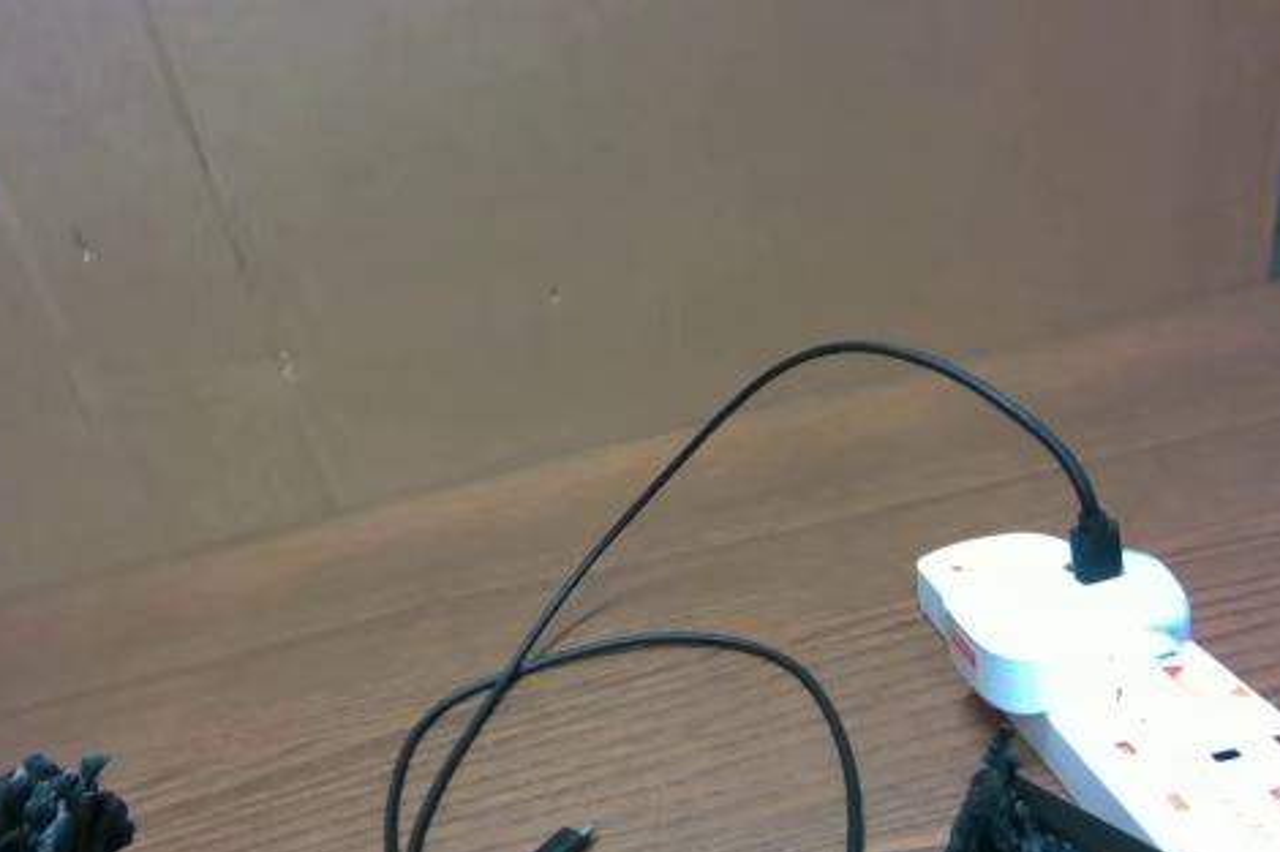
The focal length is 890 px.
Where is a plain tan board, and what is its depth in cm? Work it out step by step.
Location: (584, 200)
Edge pixels: (246, 253), (1267, 253)
Apparent size = 1267 − 246 = 1021 px
Real size ≈ 68.4 cm
Depth = focal length × real size ÷ apparent size = 890 × 68.4 ÷ 1021 = 59.6 cm
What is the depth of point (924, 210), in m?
0.57
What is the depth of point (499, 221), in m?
0.57
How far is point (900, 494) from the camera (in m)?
0.48
